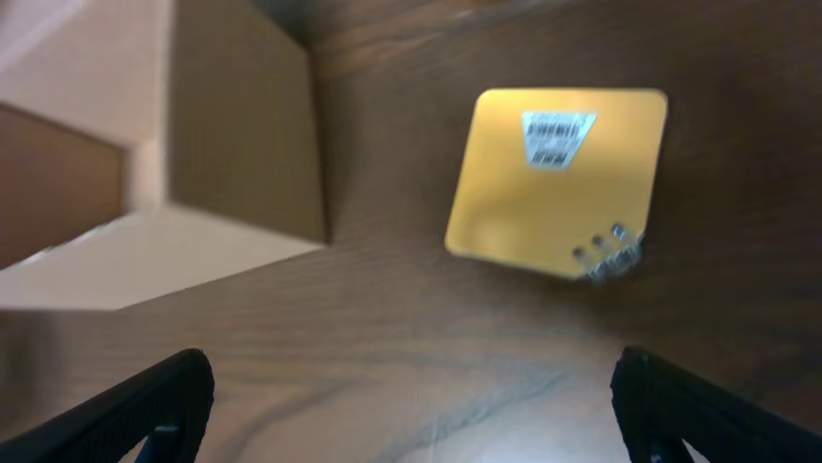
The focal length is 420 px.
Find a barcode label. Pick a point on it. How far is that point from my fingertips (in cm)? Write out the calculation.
Where the fingertips would meet: pixel (406, 382), depth ≈ 9.5 cm
Barcode label: pixel (558, 130), depth ≈ 17.7 cm
Ahead = object depth - fingertip depth = 17.7 - 9.5 = 8.2 cm
Right of the fingertips ≈ 6.5 cm
Down from the fingertips ≈ -7.7 cm
Distance = √(ahead² + right² + down²) = √(8.2² + 6.5² + (-7.7)²) = 13.0 cm
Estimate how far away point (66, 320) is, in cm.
32.8
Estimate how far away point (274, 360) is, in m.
0.234
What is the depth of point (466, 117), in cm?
21.3
